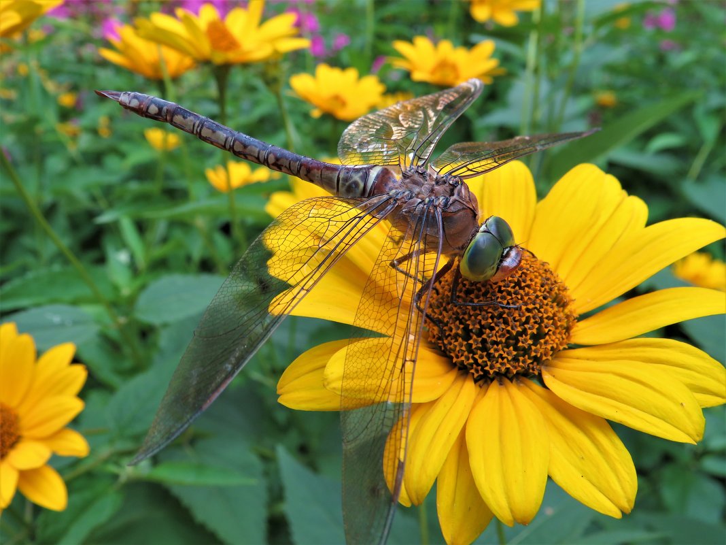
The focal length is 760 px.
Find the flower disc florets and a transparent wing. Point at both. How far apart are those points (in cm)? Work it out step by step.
Flower disc florets: at (499, 324), depth ≈ 10.8 cm
Transparent wing: at (258, 303), depth ≈ 10.3 cm
Offset across the image ≈ 3.4 cm
Depth offset = 10.8 − 10.3 = 0.5 cm
Total distance = √(offset across the image² + depth offset²) = √(3.4² + 0.5²) = 3.4 cm
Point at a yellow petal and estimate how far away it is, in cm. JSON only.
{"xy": [628, 396], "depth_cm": 9.3}
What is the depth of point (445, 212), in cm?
11.2
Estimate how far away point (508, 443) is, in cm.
9.2
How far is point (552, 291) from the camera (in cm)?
11.3
